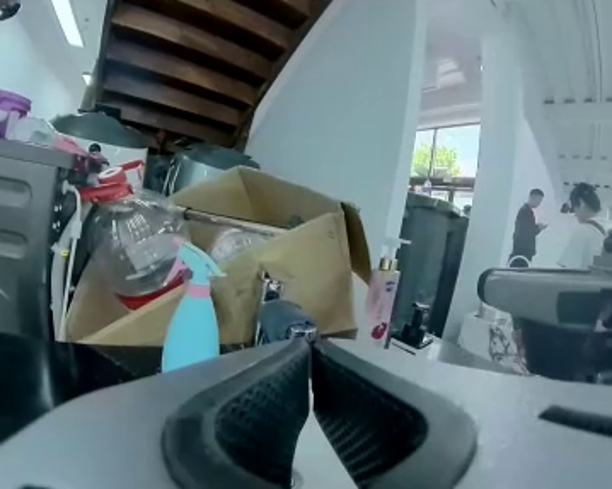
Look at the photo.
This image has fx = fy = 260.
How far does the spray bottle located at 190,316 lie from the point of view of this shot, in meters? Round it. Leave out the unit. 0.32
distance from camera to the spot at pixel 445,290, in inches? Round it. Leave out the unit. 60
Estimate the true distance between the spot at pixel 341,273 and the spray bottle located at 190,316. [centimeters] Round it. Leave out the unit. 33
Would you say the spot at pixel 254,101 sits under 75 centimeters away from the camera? No.
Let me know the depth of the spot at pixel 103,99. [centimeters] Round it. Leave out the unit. 146
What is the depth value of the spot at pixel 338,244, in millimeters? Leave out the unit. 514
